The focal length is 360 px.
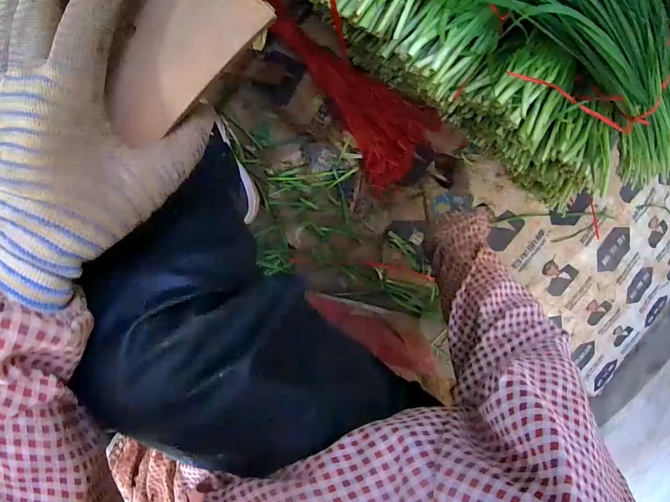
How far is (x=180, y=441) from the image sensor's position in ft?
0.600

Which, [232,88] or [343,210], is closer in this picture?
[232,88]

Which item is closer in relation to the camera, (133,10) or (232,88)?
(133,10)

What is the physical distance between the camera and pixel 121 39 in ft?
0.388

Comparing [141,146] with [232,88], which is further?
[232,88]

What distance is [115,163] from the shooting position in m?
0.124

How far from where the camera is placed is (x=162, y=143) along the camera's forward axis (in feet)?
0.471

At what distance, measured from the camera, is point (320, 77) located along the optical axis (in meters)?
0.485

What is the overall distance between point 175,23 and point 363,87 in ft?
1.342

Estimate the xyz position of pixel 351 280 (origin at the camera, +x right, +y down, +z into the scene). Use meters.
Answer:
(0.031, 0.056, 0.697)

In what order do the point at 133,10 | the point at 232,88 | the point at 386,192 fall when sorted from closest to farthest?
the point at 133,10, the point at 232,88, the point at 386,192

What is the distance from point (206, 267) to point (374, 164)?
0.394 m

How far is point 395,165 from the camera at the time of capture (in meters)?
0.559

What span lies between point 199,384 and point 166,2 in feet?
0.636

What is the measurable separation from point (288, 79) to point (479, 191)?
37.8cm

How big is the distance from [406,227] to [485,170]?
0.583ft

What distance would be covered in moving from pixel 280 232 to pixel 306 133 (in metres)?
0.183

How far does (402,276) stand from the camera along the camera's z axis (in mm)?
684

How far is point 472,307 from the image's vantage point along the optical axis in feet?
1.210

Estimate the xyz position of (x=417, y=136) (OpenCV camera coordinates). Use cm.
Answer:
(13.2, -17.7, 53.7)

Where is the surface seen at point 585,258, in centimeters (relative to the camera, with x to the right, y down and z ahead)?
(60.2, 2.3, 71.0)

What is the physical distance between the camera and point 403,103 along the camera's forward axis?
50.7 cm

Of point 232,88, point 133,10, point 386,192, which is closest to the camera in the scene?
point 133,10
